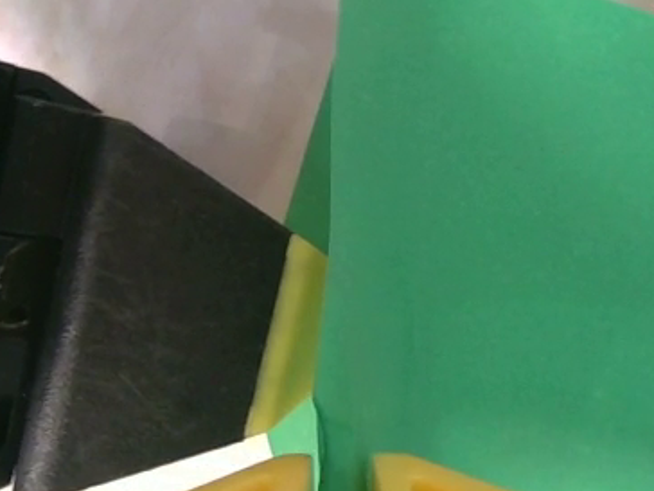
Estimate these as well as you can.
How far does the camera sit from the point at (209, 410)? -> around 10.7 cm
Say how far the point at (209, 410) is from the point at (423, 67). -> around 7.7 cm
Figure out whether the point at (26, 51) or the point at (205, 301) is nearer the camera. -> the point at (205, 301)
